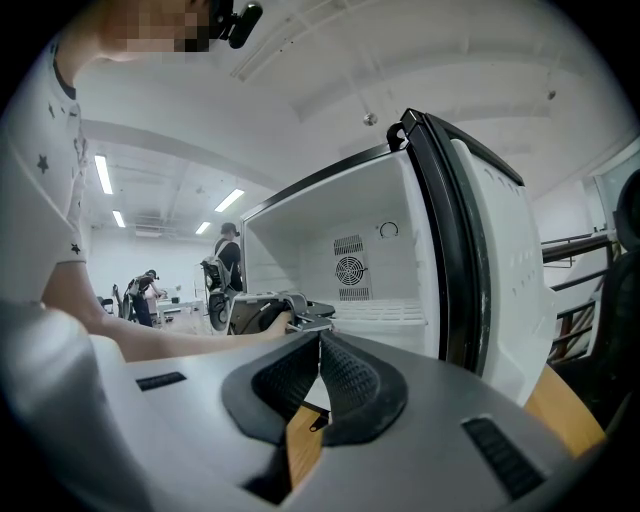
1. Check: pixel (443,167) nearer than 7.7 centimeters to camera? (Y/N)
N.
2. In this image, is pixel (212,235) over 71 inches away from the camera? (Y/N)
Y.
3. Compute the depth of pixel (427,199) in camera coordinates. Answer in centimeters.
Roughly 14.5 centimeters.
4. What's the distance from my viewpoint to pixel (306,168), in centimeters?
Looks like 210.6 centimeters.
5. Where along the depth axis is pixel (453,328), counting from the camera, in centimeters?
10.8 centimeters or so.
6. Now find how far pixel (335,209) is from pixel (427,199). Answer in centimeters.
It's about 19.6 centimeters.
